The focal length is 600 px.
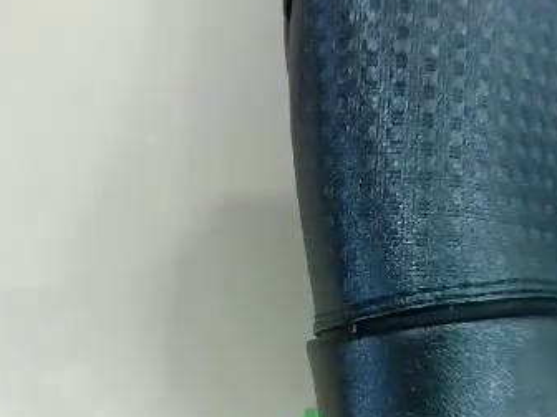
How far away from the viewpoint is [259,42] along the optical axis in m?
0.171

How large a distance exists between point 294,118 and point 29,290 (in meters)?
0.132

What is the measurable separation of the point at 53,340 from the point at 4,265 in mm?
35

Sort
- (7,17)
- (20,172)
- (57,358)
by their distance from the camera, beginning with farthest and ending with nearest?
(57,358)
(20,172)
(7,17)

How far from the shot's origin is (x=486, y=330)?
9.9 cm

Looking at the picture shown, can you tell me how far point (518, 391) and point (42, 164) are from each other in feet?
0.507

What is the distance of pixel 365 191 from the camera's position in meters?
0.110

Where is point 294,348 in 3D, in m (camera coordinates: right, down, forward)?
(0.005, 0.051, 0.216)

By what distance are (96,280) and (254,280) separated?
0.181 ft

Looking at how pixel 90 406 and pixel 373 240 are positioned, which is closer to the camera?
pixel 373 240

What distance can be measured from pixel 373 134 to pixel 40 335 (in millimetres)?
160

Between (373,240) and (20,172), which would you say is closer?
(373,240)

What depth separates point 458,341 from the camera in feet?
0.326

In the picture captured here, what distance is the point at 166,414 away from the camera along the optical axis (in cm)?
22.9

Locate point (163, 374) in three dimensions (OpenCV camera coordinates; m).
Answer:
(-0.044, 0.062, 0.220)

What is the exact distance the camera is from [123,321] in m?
0.210

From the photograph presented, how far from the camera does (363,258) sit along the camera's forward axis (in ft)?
0.361

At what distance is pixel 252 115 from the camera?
18.0 centimetres

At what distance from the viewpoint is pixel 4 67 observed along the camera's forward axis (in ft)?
0.562

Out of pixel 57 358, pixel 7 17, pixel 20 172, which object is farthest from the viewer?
pixel 57 358

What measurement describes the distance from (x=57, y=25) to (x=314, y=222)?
105mm

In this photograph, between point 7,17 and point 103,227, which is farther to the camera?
point 103,227

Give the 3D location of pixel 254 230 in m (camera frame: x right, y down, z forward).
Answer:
(-0.008, 0.007, 0.196)
